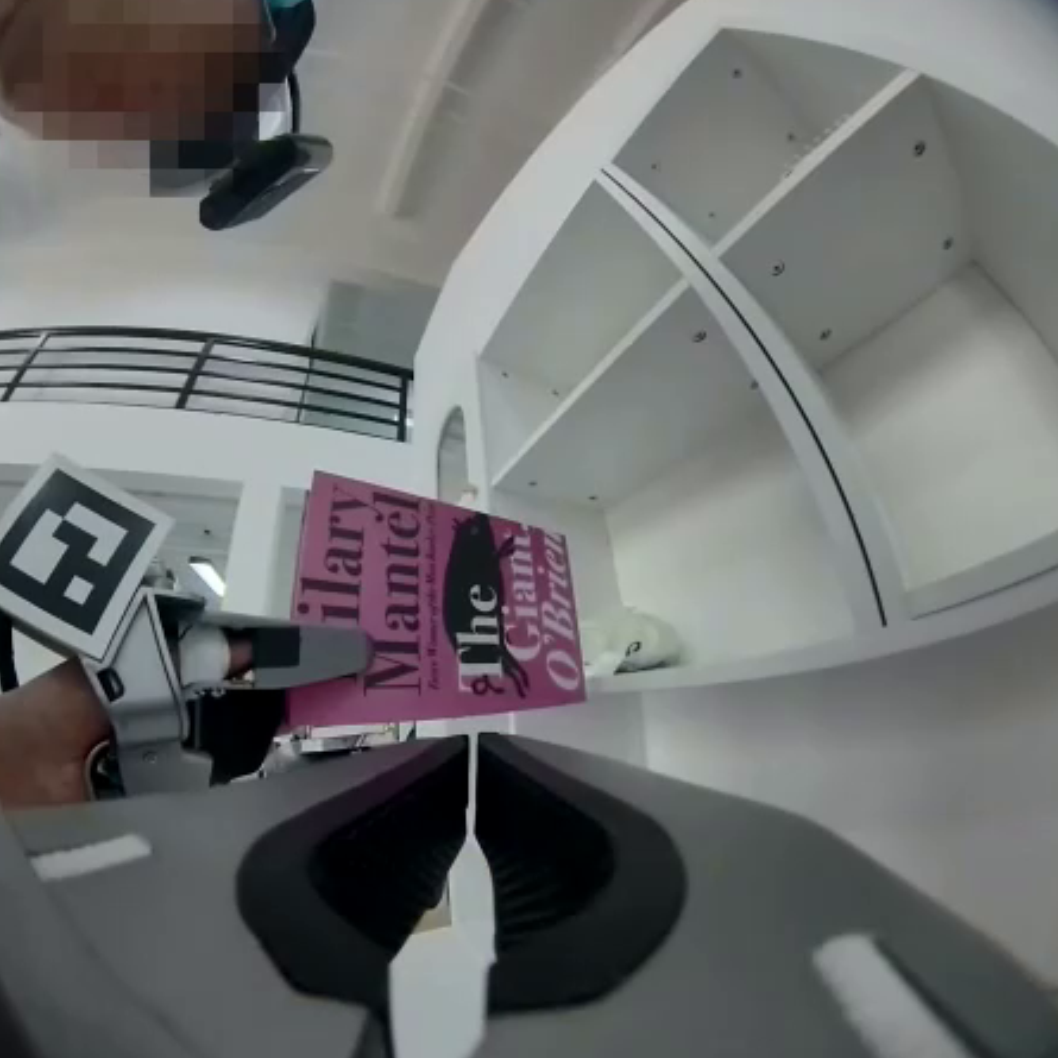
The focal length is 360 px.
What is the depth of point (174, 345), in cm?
185.0
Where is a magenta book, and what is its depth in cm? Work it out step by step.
Location: (462, 600)
Edges: (436, 502), (436, 719)
Size in the image = 719 - 502 = 217 px
Physical size ≈ 15.5 cm
Distance from the camera = focal length * physical size / size in the image = 360 * 15.5 / 217 = 25.7 cm
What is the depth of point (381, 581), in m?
0.232
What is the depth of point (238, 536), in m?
1.642
